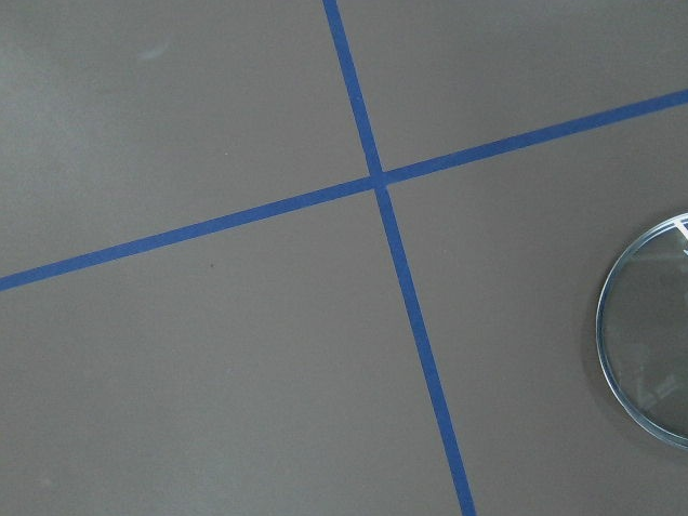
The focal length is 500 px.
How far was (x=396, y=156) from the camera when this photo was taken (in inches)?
15.02

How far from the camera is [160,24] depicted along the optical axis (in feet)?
1.297

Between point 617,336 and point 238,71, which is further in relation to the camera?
point 238,71

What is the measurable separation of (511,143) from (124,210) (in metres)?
0.300

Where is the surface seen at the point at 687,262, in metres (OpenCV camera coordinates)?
(0.252, 0.003, 0.366)

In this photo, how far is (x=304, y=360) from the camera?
0.380 metres

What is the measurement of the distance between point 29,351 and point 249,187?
0.215 meters

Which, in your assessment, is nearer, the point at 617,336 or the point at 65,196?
the point at 617,336

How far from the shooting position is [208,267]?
38.7cm

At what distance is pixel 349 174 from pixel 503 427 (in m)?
0.221

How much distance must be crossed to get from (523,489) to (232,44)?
402mm

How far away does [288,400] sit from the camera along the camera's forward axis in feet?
1.245

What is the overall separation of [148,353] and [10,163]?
0.188 meters

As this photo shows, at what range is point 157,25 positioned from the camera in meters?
0.395

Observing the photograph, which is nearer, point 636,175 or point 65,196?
point 636,175

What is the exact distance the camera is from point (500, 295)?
0.373 metres

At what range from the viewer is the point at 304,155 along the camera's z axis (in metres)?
0.385

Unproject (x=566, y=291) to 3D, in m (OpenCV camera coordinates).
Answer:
(0.164, 0.025, 0.371)

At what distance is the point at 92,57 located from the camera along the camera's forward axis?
39.8 cm

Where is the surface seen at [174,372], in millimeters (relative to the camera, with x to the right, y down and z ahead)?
(-130, 88, 385)

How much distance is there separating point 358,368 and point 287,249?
0.345ft
